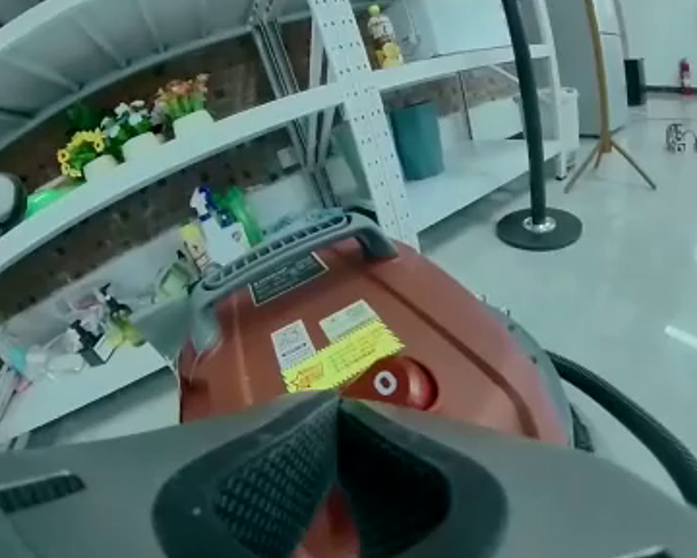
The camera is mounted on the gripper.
Along the optical axis, what's the offset from pixel (337, 347) to pixel (599, 289), in inches?
18
Looking at this photo, is pixel (138, 97) or pixel (289, 369) farther from where the picture was taken?
pixel (138, 97)
Pixel (272, 351) and pixel (134, 372): which of them is farther from the lens?
pixel (134, 372)
